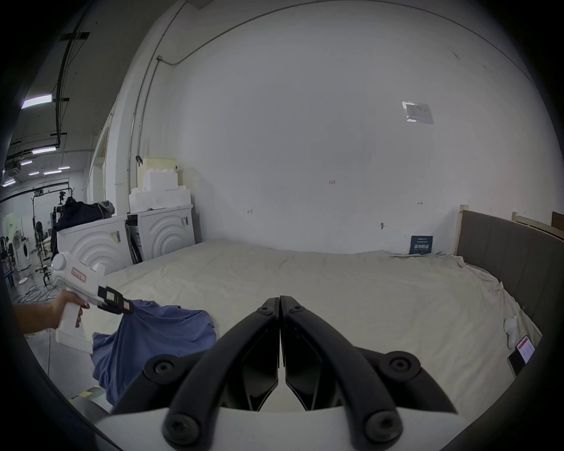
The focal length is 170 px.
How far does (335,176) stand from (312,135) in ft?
1.083

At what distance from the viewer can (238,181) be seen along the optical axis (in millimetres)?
1330

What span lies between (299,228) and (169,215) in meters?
1.085

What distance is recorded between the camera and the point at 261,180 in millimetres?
1249

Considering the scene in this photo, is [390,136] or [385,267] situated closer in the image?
[385,267]

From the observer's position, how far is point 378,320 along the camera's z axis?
405 millimetres

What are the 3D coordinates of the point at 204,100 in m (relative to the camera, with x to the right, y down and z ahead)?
(-0.833, -1.351, 1.334)

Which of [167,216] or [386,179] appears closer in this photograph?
[386,179]

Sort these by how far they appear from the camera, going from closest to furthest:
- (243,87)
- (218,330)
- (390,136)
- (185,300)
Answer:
(218,330)
(185,300)
(390,136)
(243,87)

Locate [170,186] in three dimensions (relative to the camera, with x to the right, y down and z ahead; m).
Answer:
(-0.998, -0.347, 1.245)

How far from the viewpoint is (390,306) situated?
45.7 centimetres

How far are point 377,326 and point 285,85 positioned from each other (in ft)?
5.145

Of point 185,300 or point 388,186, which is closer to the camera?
point 185,300

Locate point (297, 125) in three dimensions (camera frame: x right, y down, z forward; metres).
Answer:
(0.110, -0.727, 1.063)

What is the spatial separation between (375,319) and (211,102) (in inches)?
81.03

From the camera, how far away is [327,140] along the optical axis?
101.2cm

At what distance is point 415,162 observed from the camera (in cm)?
81.3

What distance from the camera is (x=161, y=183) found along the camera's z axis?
3.776 feet

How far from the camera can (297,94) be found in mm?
1008

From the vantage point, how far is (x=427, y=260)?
2.397ft

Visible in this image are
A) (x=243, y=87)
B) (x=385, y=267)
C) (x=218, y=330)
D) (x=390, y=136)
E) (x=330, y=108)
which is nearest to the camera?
(x=218, y=330)

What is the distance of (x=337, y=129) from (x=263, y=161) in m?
0.593

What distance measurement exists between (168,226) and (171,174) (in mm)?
478
